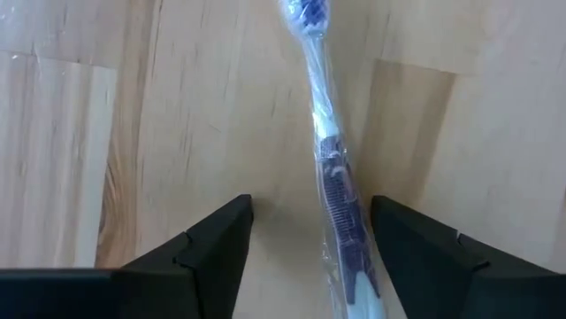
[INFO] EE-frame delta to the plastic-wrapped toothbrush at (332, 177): 0.7cm to the right, then 1.5cm up, then 0.2cm back
